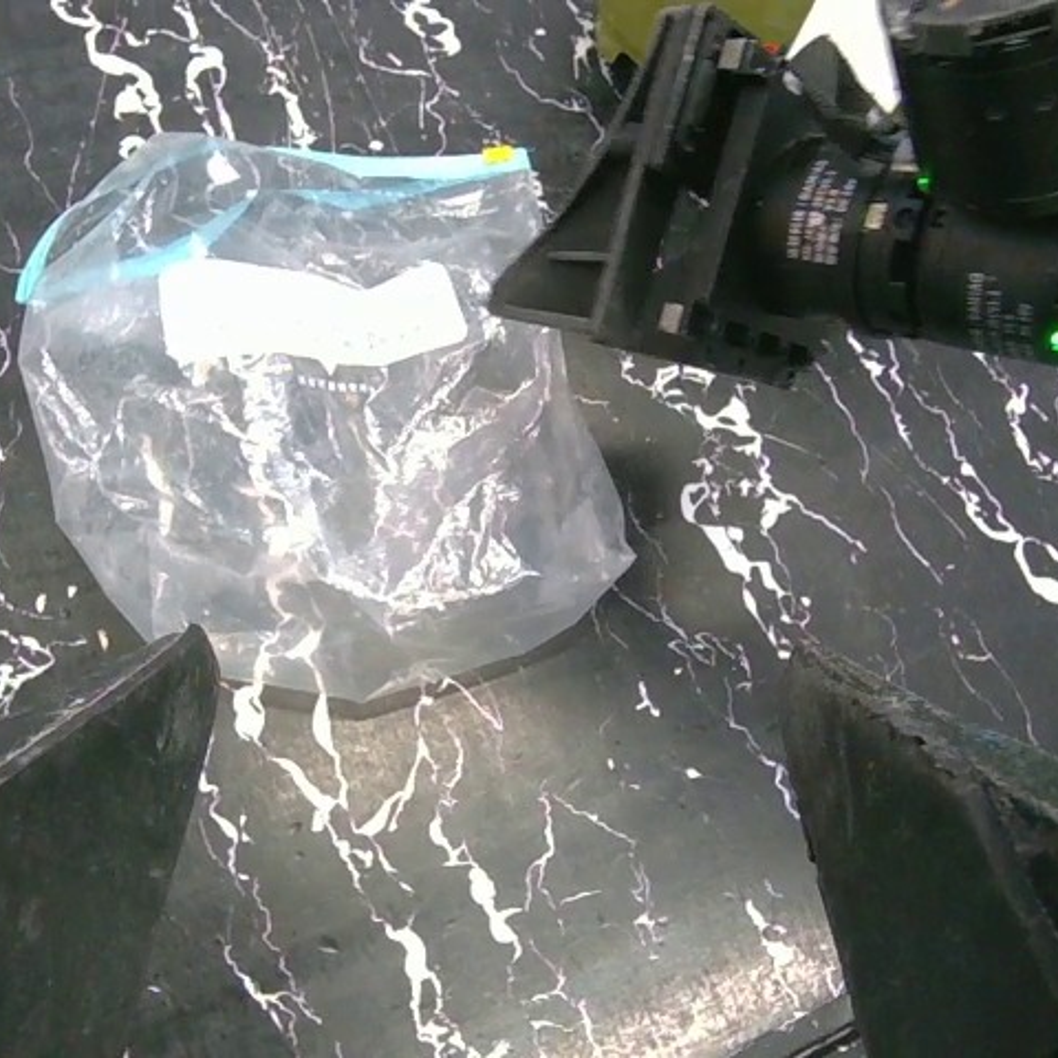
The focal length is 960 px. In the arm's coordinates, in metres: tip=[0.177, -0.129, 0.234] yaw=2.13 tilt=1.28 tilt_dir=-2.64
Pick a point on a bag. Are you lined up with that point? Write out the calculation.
Bag: at (338, 497)
Going straight down, the gripper lands at: (393, 824)
Offset right in the image ≈ -0.029 m
Offset up in the image ≈ 0.118 m
Image right, in the arm's axes = (cos(yaw), sin(yaw)) = (cos(2.13), sin(2.13)) = (-0.531, 0.848)
Image up, in the arm's axes = (-sin(yaw), cos(yaw)) = (-0.848, -0.531)
Move = offset right × image right + offset up × image up = -0.029 × (-0.531, 0.848) + 0.118 × (-0.848, -0.531) = (-0.085, -0.087) m
Target = tip + move = (0.177, -0.129) + (-0.085, -0.087) = (0.092, -0.216) m
Length of the move = √((-0.085)² + (-0.087)²) = 0.122 m
Lined up (within 0.02 m)? 0.122 ≥ 0.02, so no
